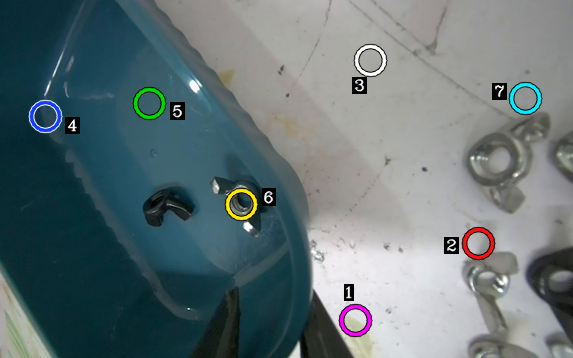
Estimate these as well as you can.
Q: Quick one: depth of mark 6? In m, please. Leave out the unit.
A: 0.141
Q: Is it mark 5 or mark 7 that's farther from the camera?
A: mark 5
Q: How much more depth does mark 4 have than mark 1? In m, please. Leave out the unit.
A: 0.028
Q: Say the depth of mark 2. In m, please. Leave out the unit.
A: 0.120
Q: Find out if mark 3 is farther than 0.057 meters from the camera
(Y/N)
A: Y
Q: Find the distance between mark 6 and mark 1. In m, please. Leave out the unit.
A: 0.091
